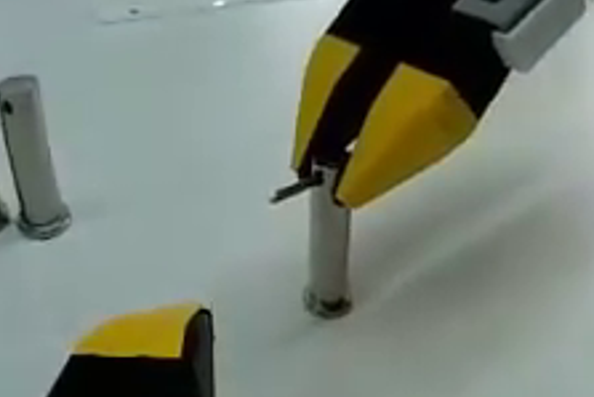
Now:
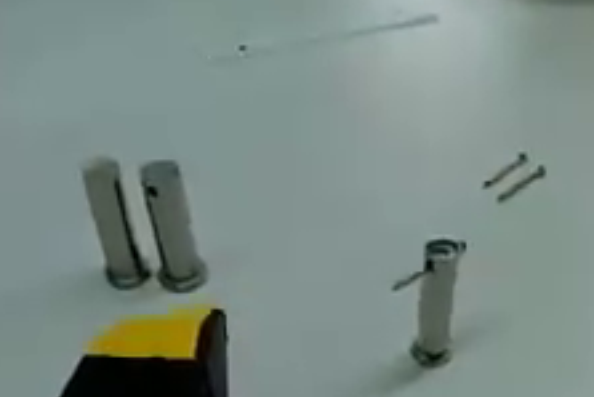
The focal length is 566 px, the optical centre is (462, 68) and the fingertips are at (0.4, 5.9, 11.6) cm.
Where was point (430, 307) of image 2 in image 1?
[323, 260]
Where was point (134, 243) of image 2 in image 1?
out of view
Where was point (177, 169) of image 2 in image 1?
[34, 86]
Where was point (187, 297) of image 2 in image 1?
[49, 245]
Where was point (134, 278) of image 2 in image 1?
out of view
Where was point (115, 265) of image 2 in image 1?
out of view
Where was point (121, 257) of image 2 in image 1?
out of view
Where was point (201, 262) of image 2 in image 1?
[63, 207]
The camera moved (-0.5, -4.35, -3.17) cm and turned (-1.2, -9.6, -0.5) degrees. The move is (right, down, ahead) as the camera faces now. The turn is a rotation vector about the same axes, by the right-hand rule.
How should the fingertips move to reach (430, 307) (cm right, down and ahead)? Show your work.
In image 1: (323, 260)
Lens distortion: too large to triangulate
Depth ≈ 21.5 cm
Right of the camera ≈ -1.3 cm
Down from the camera ≈ 9.7 cm
Offset = (right, down, depth) − fingertips = (-1.3, 9.7, 21.5) − (0.4, 5.9, 11.6) = (-1.7, 3.8, 9.9) cm
Would the fingertips close on that exact spot? no
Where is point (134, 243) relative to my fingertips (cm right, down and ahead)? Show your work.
In image 1: out of view, so can't triangulate
Depth ≈ 23.6 cm
Right of the camera ≈ -16.2 cm
Down from the camera ≈ 8.7 cm
Offset = (right, down, depth) − fingertips = (-16.2, 8.7, 23.6) − (0.4, 5.9, 11.6) = (-16.6, 2.8, 12.0) cm
Would the fingertips close on that exact spot? no
